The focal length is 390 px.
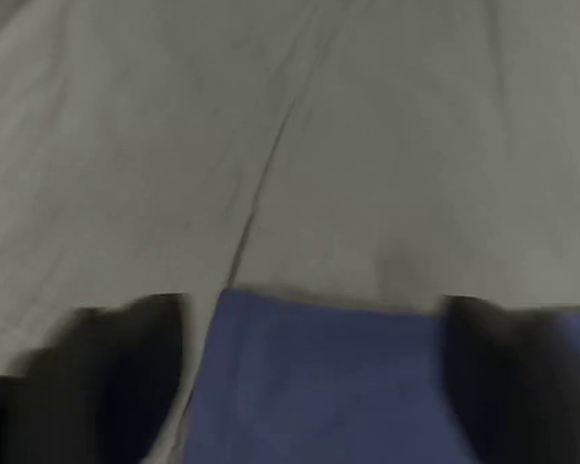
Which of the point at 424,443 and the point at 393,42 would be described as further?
the point at 393,42

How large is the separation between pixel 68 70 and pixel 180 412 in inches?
11.90

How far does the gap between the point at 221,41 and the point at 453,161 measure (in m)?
0.23

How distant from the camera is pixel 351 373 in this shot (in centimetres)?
21.1

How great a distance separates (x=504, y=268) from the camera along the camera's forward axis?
0.24 meters

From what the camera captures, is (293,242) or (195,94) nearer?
(293,242)

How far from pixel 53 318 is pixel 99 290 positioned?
0.120ft

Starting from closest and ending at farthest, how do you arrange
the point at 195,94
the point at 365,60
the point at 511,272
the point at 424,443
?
the point at 424,443 → the point at 511,272 → the point at 195,94 → the point at 365,60

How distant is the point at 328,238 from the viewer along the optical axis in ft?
0.81

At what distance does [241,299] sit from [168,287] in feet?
0.14

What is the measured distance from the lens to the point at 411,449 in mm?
193

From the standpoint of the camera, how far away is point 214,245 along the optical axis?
0.24m

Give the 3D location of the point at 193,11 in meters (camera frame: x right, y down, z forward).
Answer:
(-0.105, -0.223, 0.348)

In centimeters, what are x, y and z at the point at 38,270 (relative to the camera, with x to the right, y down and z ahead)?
(-16.5, 3.4, 22.5)

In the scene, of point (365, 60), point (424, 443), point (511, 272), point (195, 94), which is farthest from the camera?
point (365, 60)

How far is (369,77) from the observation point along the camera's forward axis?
313 millimetres

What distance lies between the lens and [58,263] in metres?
0.23

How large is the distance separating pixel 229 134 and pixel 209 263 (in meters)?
0.10

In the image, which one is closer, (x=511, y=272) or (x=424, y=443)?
(x=424, y=443)

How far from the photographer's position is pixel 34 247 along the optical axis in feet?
0.76

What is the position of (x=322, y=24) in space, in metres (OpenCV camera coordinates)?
(0.031, -0.205, 0.346)

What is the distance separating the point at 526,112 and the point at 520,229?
0.433 feet

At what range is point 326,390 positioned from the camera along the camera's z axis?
0.21 m
